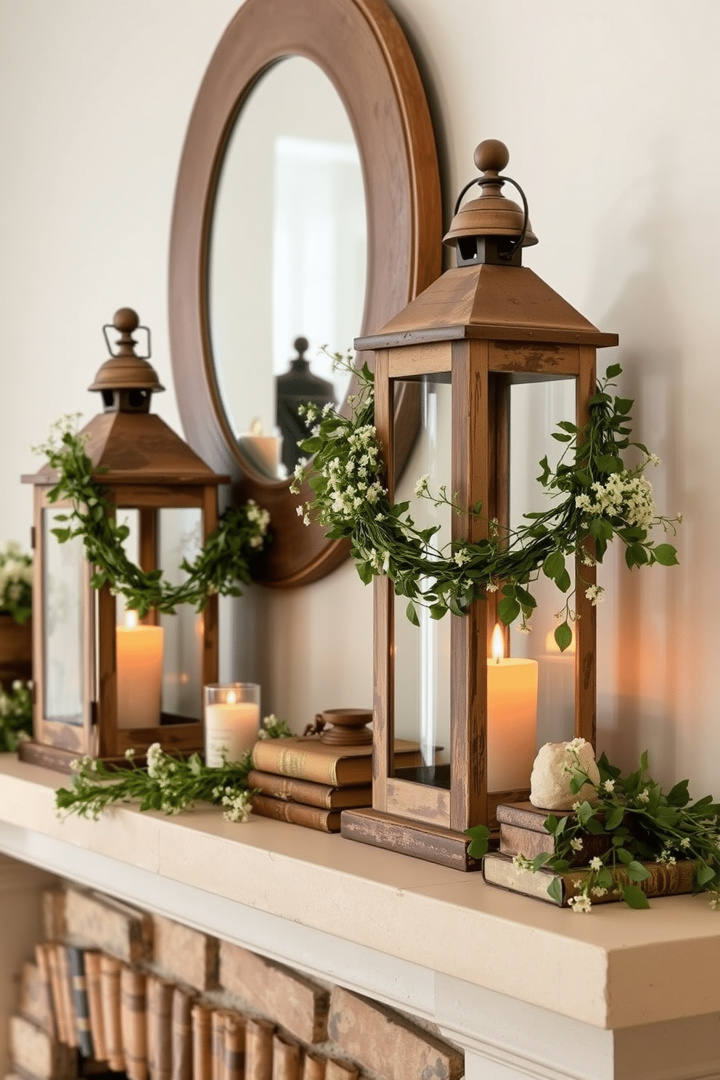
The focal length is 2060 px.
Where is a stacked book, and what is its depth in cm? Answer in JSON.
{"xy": [569, 880], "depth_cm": 167.4}
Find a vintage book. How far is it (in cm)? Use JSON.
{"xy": [578, 877], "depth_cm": 167.8}
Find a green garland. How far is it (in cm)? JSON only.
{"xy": [503, 552], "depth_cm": 180.5}
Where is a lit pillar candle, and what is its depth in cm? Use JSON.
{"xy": [509, 718], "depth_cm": 184.6}
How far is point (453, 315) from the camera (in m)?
1.823
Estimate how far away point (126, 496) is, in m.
2.359
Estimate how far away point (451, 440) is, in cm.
183.3
